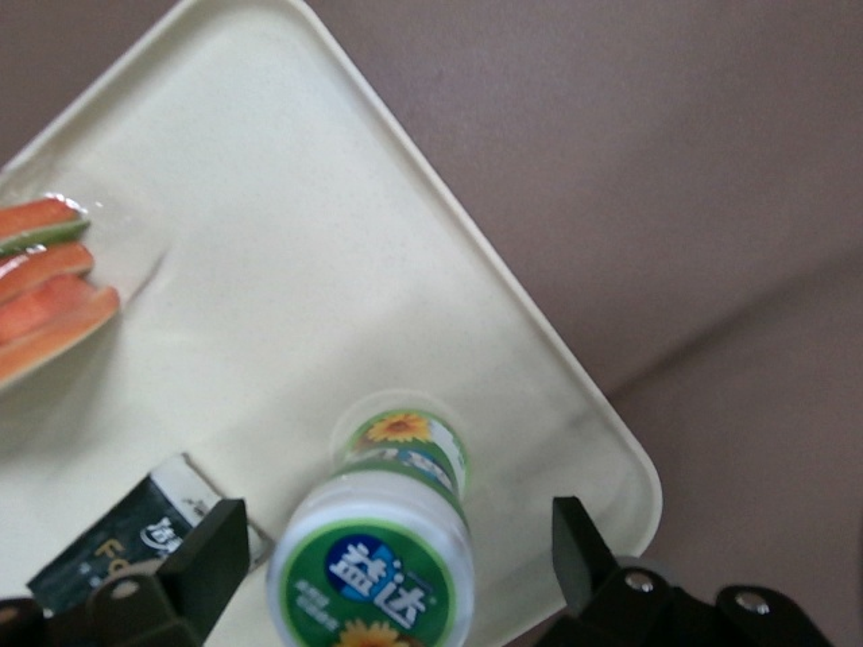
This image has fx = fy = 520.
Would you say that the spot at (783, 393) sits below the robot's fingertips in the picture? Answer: No
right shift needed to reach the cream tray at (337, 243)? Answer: No
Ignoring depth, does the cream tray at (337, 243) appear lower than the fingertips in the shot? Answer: No
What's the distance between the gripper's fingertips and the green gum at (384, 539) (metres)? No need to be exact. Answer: Approximately 0.03 m
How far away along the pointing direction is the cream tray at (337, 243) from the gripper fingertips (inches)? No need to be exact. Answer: Approximately 2 in
